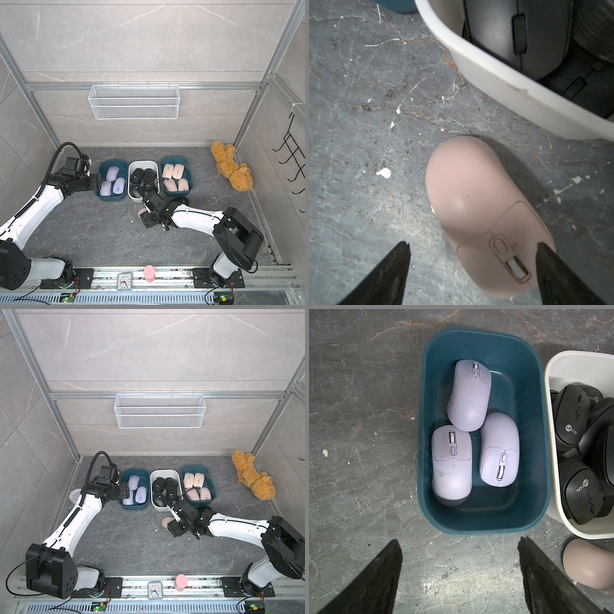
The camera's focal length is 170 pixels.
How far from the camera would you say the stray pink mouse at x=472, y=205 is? I'd estimate 105 millimeters.
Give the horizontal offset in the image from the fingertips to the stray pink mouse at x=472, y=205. I'd say 2 millimeters left.
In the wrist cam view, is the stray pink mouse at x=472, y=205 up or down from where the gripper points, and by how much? Roughly 14 millimeters up.
